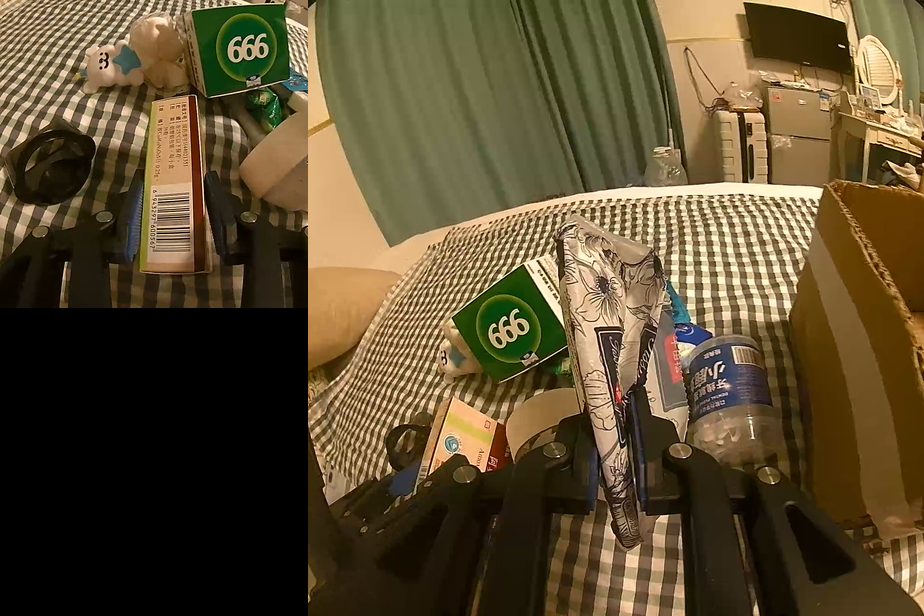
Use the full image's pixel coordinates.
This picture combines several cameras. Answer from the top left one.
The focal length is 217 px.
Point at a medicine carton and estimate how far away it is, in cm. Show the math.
Pixel: (175, 184)
Edge pixels: (144, 185), (202, 184)
Apparent size = sqrt((202 - 144)^2 + (185 - 184)^2) = 58 px
True size ≈ 2.9 cm
Distance from the camera = focal length * true size / apparent size = 217 * 2.9 / 58 = 10.8 cm
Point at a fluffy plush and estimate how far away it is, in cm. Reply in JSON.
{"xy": [158, 50], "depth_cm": 19.3}
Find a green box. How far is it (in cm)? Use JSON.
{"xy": [240, 48], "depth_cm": 16.9}
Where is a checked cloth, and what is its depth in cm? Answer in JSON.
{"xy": [7, 50], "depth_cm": 24.2}
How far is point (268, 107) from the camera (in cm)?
20.7
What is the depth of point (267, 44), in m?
0.17
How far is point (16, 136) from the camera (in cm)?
16.5
